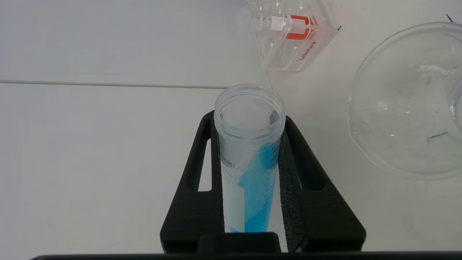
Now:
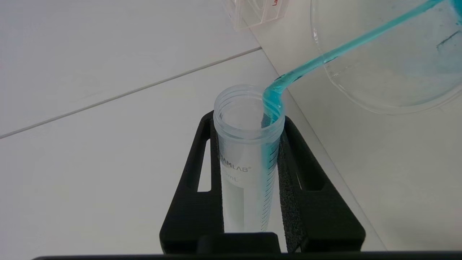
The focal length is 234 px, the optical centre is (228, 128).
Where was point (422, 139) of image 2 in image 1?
[395, 213]
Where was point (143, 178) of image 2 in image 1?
[127, 170]
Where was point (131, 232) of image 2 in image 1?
[96, 221]
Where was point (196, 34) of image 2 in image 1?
[219, 57]
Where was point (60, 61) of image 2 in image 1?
[86, 33]
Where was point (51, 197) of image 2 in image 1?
[25, 159]
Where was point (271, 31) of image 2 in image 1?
[287, 79]
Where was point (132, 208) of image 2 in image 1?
[106, 196]
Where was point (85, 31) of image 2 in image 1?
[119, 16]
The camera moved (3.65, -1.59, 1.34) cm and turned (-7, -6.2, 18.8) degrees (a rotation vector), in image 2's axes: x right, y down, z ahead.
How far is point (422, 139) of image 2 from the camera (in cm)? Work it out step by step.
In image 1: (395, 213)
Lens distortion: small
With the camera's turn undone = (395, 213) rotated by (7, 6.2, -18.8) degrees = (448, 123)
Parallax in x = 448 − 422 = 26 px
Pixels from centre = 448 − 228 = 220 px
Depth = (focal length × move right − pixels from centre × move ahead) ÷ parallax = (234 × 3.65 − 220 × 1.34) ÷ 26 = (854.1 − 294.8) ÷ 26 = 559.3 ÷ 26 = 21.5 cm
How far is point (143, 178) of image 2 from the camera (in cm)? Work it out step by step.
In image 1: (127, 170)
Lens distortion: small
With the camera's turn undone = (127, 170) rotated by (7, 6.2, -18.8) degrees = (170, 165)
Parallax in x = 170 − 143 = 27 px
Pixels from centre = 170 − 228 = -58 px
Depth = (focal length × move right − pixels from centre × move ahead) ÷ parallax = (234 × 3.65 − (-58) × 1.34) ÷ 27 = (854.1 − (-77.72)) ÷ 27 = 931.82 ÷ 27 = 34.5 cm
